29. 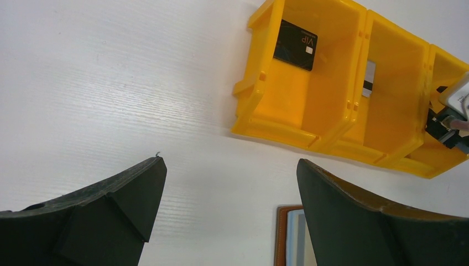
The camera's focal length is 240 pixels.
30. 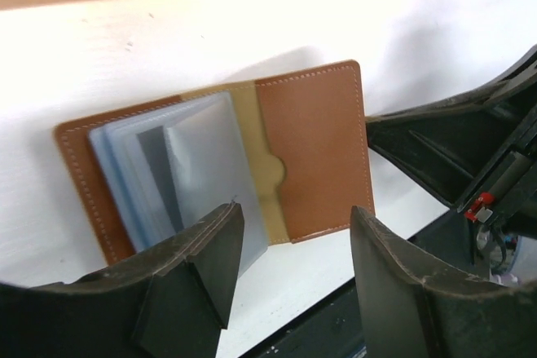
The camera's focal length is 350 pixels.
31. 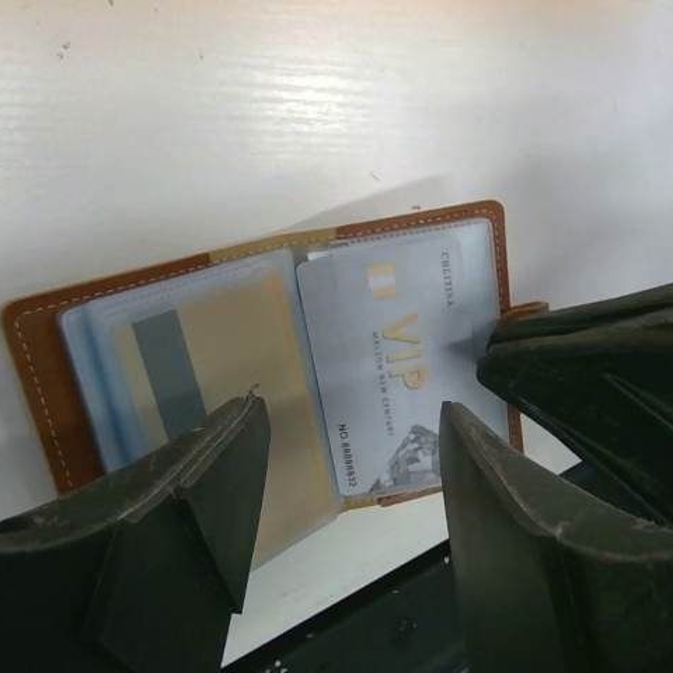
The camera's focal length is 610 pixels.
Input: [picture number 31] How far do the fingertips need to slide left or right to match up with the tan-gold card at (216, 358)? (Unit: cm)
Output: 4.0 cm left
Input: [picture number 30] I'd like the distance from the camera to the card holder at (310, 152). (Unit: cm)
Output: 20.1 cm
